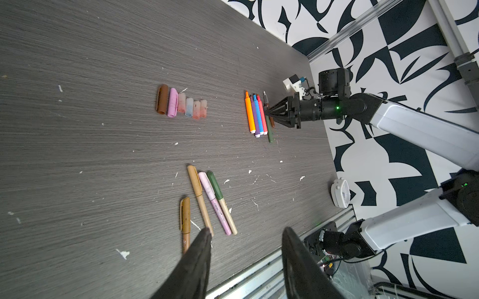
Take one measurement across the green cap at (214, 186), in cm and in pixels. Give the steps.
Physical size ≈ 6.1 cm
Opposite edges: (208, 171), (220, 199)
Apparent size = √((220 − 208)² + (199 − 171)²) = 30 px
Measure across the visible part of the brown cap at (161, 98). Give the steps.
Physical size ≈ 6.0 cm
Opposite edges: (161, 113), (163, 84)
Apparent size = √((163 − 161)² + (113 − 84)²) = 29 px
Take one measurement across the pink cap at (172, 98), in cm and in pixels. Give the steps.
Physical size ≈ 6.0 cm
Opposite edges: (171, 117), (174, 88)
Apparent size = √((174 − 171)² + (117 − 88)²) = 29 px
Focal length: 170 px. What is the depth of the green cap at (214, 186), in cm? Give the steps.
Distance from the camera = focal length × physical size ÷ apparent size = 170 × 6.1 ÷ 30 = 34.6 cm
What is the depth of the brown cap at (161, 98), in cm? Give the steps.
Distance from the camera = focal length × physical size ÷ apparent size = 170 × 6.0 ÷ 29 = 35.2 cm
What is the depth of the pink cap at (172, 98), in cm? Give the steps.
Distance from the camera = focal length × physical size ÷ apparent size = 170 × 6.0 ÷ 29 = 35.2 cm
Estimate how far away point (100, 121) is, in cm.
26.7
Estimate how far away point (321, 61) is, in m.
0.89
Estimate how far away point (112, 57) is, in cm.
30.1
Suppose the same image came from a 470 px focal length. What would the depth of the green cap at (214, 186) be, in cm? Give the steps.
Distance from the camera = focal length × physical size ÷ apparent size = 470 × 6.1 ÷ 30 = 95.6 cm
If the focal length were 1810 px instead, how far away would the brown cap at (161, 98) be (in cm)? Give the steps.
Distance from the camera = focal length × physical size ÷ apparent size = 1810 × 6.0 ÷ 29 = 374.5 cm
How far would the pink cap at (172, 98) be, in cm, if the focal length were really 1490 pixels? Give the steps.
Distance from the camera = focal length × physical size ÷ apparent size = 1490 × 6.0 ÷ 29 = 308.3 cm
